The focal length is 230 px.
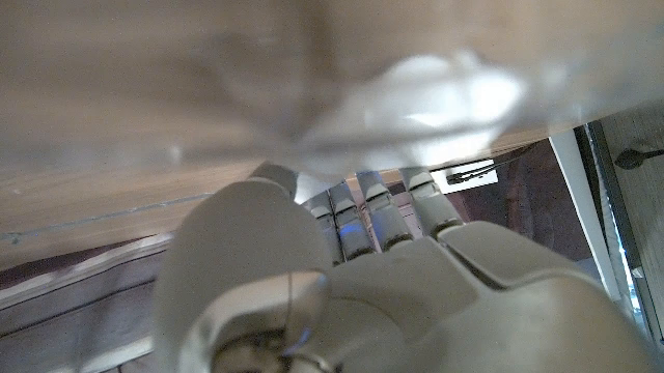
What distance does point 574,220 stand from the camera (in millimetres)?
544

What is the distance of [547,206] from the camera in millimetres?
550
